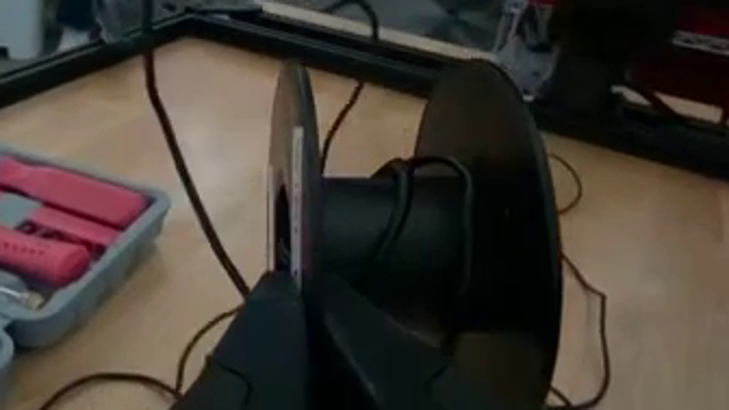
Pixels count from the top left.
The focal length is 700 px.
Q1. Work out how far the small black spool @ (419, 226) is from the camera's viewpoint. No need to be exact.
A1. approximately 5 in

Q2. the point at (569, 289) or the point at (428, 406) nearer to camera
A2. the point at (428, 406)

Q3. Identify the one closer to the camera: the point at (586, 365) or the point at (37, 5).
A3. the point at (586, 365)

Q4. How far is the point at (586, 365) away from the small black spool @ (419, 226)? No need to be exact.
A4. approximately 10 in

Q5. Out of the point at (645, 378) and the point at (497, 172), which one is the farther away?
A5. the point at (645, 378)

Q6. What distance separates the point at (461, 79) from the camera? No need to be exact.
A6. approximately 6 in

